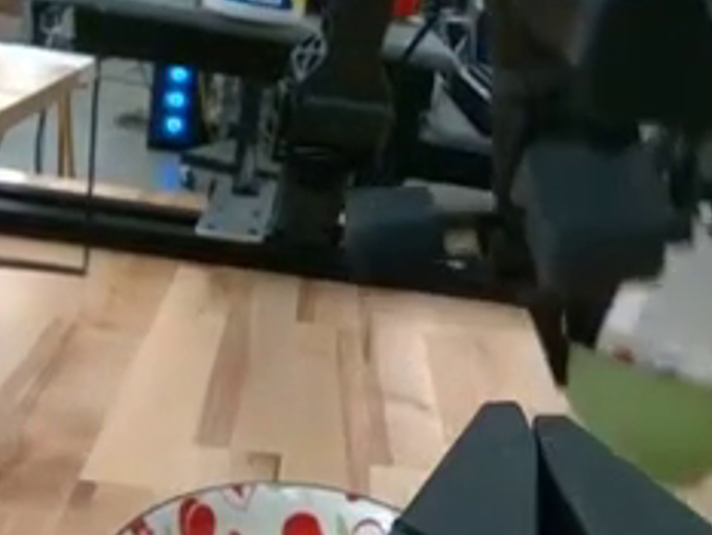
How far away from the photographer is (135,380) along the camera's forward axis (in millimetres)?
613

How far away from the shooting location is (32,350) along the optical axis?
2.047 ft

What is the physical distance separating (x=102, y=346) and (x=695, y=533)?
1.974ft

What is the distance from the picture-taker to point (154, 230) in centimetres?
84.0

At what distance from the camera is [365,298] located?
2.640ft

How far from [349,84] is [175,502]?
16.80 inches

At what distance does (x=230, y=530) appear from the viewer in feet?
1.161

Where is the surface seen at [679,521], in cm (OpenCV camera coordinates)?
(2.5, 2.0, 7.5)

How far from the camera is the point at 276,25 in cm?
118.3

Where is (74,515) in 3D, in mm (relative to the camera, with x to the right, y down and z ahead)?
(-130, 116, 475)

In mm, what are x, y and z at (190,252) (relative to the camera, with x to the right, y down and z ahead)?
(-135, -12, 843)

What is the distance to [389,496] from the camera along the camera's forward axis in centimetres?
53.6

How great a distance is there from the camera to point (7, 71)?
0.613 metres

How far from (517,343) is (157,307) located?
0.900ft

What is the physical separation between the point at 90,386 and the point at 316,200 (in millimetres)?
306

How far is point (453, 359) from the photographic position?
2.378 feet
